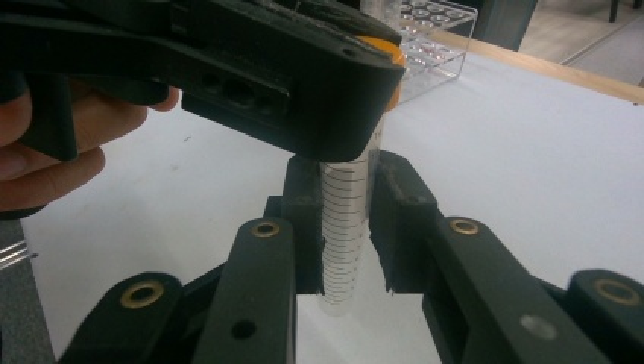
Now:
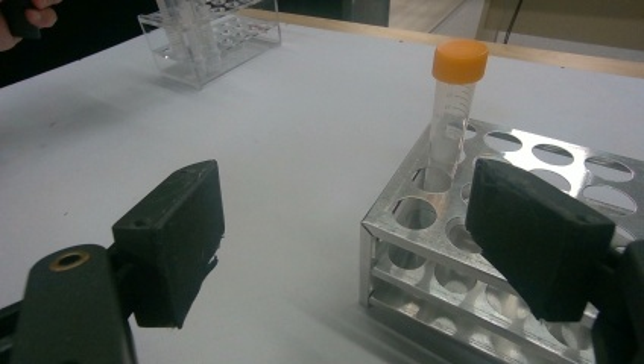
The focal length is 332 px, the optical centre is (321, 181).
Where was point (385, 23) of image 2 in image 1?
[516, 46]
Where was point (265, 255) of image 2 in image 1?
out of view
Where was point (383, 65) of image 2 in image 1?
[622, 143]
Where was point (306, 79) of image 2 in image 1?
[505, 142]
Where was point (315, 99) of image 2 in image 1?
[527, 181]
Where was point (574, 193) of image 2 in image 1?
out of view
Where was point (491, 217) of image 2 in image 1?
on the gripper
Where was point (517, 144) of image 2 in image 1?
out of view
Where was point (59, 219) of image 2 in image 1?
hidden
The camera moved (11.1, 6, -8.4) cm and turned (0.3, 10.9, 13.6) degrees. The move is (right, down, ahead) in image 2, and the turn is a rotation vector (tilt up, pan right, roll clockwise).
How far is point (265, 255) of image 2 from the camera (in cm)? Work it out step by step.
In image 1: out of view, so can't triangulate
Depth by eye ≈ 21.9 cm
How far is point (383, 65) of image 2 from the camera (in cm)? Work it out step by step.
In image 1: (622, 143)
Lens distortion: small
Corrected for the turn = (622, 143) rotated by (-0.3, -10.9, -13.6) degrees = (509, 96)
Parallax in x = 509 - 383 = 126 px
Pixels from centre = 509 - 321 = 188 px
Depth = (focal length × move right - pixels from centre × move ahead) / parallax = (332 × 11.1 - 188 × (-8.4)) / 126 = (3685.2 - (-1579.2)) / 126 = 5264.4 / 126 = 41.8 cm
